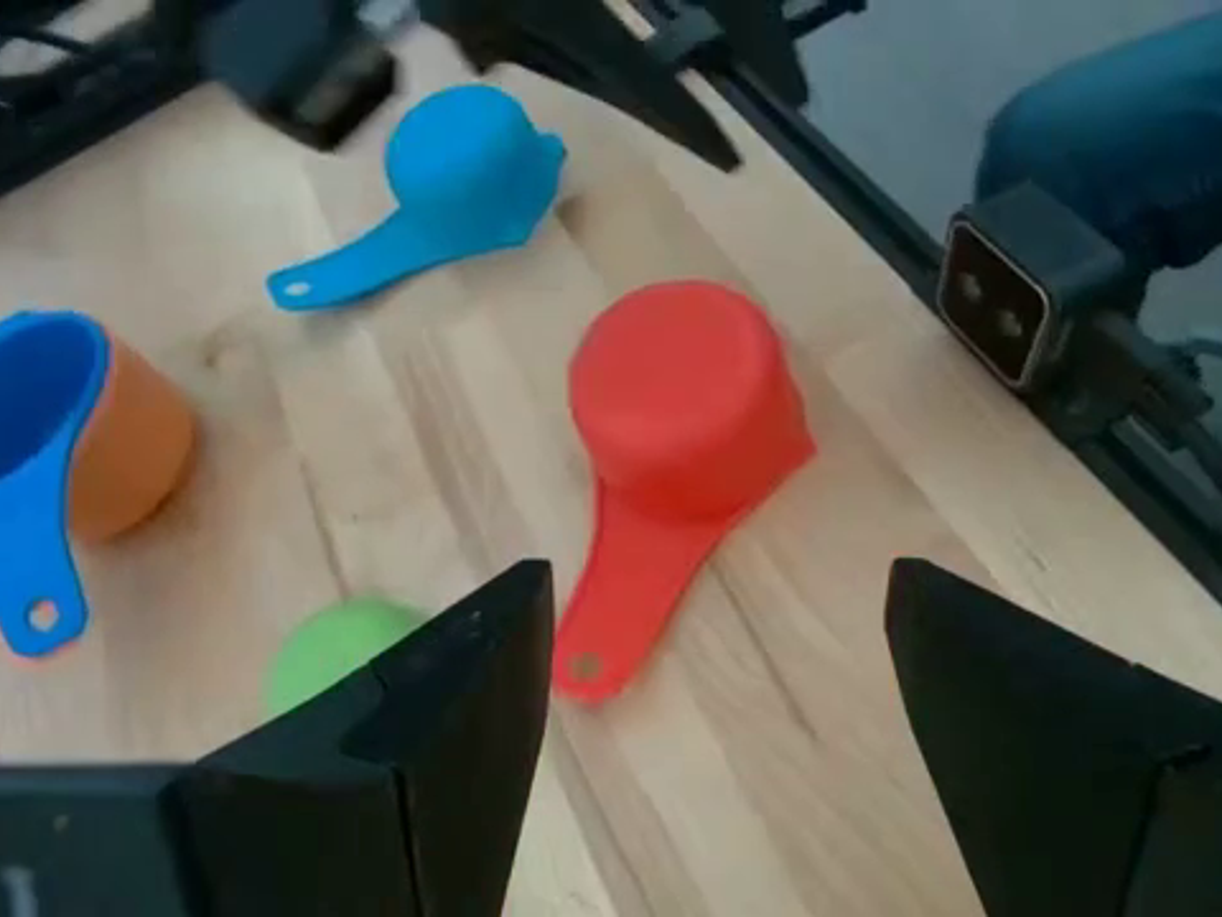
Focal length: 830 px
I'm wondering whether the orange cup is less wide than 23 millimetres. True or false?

false

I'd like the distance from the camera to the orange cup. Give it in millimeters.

The depth at the orange cup is 325 millimetres.

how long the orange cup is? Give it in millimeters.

The real-world length of the orange cup comes to approximately 69 millimetres.

